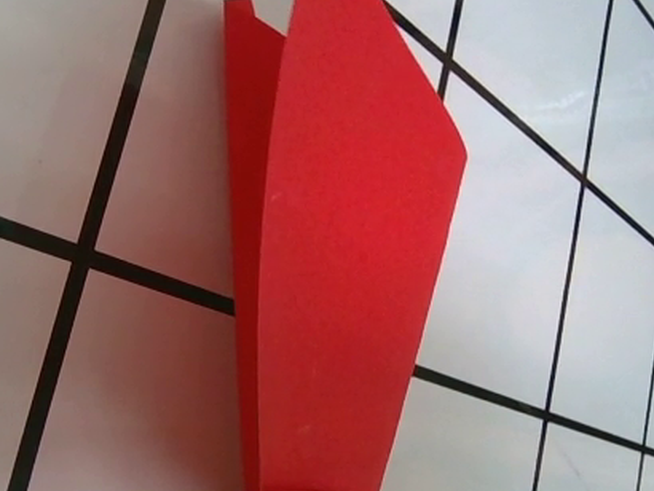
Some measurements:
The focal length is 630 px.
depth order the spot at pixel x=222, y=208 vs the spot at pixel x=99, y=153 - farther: spot at pixel x=222, y=208
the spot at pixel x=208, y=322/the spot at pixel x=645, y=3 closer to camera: spot at pixel x=208, y=322
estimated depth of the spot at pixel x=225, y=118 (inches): 6.0
